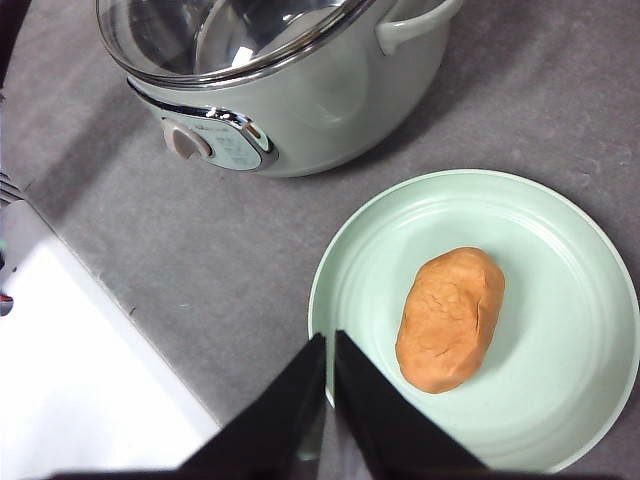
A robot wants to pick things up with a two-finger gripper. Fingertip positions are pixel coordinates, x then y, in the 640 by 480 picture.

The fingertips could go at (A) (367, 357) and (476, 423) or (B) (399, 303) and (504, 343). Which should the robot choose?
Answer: B

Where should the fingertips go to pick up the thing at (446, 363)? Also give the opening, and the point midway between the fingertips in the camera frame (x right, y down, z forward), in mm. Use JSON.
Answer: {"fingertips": [[393, 303], [512, 340]], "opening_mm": 76, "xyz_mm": [77, 53, 289]}

